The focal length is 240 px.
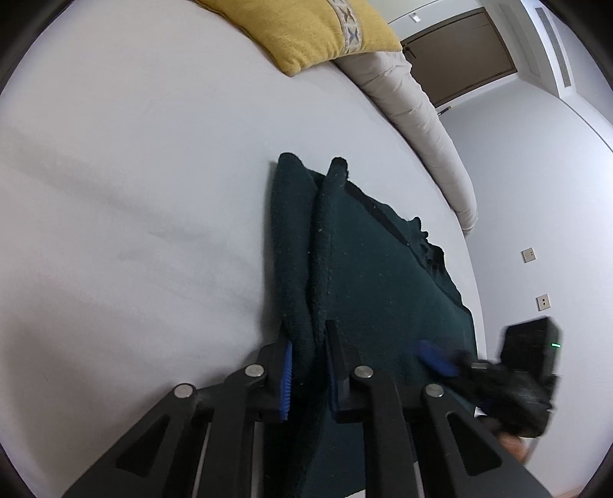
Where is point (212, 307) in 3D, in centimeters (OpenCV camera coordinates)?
(-4.1, 2.0, 9.8)

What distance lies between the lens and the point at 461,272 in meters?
0.538

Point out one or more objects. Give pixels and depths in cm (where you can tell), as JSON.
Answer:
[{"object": "white bed", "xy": [134, 199], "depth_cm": 8.4}, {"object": "rolled beige duvet", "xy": [421, 126], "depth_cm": 53.7}, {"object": "dark green garment", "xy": [376, 276], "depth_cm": 17.1}, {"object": "yellow pillow", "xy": [317, 30]}, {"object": "brown door", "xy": [459, 53]}]

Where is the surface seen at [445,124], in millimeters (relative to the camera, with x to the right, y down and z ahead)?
(1487, -1458, 1842)

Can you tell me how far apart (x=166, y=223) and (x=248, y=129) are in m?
0.102

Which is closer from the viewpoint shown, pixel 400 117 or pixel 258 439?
pixel 258 439

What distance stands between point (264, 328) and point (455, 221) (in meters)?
0.833

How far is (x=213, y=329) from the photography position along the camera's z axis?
9.5cm

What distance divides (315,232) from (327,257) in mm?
17

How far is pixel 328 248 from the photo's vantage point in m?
0.139

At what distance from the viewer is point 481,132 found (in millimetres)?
1468

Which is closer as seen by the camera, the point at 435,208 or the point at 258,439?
the point at 258,439

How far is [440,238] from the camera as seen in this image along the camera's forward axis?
45.6 centimetres

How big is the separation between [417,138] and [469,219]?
0.439m

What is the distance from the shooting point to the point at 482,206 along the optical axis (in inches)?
53.00

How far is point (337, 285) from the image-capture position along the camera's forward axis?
5.50 inches

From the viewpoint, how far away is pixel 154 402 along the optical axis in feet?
0.216
